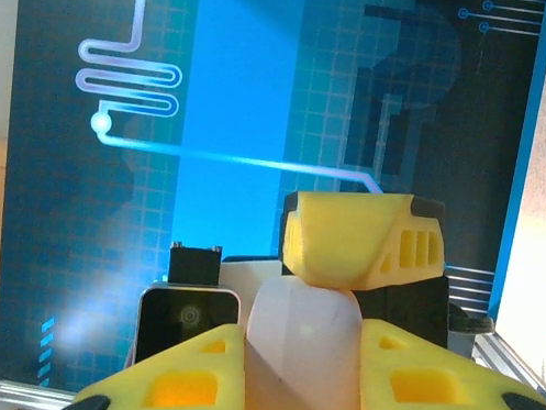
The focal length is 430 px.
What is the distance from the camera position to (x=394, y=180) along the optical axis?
30.19 inches

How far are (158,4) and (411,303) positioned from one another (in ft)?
2.551

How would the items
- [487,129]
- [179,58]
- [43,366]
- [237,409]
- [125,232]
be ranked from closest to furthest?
[237,409]
[487,129]
[179,58]
[125,232]
[43,366]

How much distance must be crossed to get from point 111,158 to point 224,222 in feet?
0.809

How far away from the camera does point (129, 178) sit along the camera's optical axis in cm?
82.7

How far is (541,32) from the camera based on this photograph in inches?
27.48

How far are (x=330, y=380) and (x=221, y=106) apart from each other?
0.747m

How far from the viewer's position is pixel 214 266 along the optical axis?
19.5 cm

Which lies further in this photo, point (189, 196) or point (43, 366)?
point (43, 366)

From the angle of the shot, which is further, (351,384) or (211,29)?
(211,29)

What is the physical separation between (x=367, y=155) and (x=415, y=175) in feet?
0.309

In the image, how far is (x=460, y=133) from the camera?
0.743 metres

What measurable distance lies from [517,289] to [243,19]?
649mm

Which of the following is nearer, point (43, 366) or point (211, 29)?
point (211, 29)

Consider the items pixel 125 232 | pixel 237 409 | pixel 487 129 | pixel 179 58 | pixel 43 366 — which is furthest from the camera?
pixel 43 366

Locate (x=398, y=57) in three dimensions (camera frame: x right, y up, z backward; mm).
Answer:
(222, 261, -739)

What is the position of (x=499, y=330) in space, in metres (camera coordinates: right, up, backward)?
(0.375, -0.208, -0.698)

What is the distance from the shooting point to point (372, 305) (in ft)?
0.564

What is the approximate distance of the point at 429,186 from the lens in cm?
76.1

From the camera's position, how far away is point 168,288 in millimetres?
181

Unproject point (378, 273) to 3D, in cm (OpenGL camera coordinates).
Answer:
(2.5, -1.6, -10.2)

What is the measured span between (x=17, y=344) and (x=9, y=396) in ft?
0.311

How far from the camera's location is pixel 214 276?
194 mm
